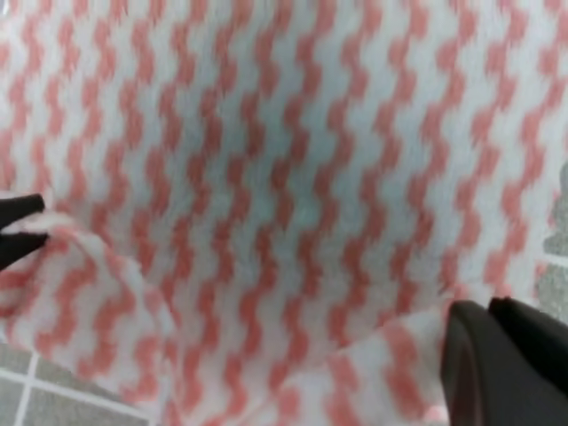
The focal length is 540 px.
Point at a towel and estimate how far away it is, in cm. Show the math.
Pixel: (267, 177)
Edge pixels: (46, 212), (549, 212)
Apparent span = 549 − 46 = 503 px
Actual span ≈ 16.2 cm
Depth = focal length × actual span ÷ apparent span = 540 × 16.2 ÷ 503 = 17.4 cm
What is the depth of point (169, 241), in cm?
18.0
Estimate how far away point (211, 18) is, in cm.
18.8
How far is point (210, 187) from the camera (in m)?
0.180
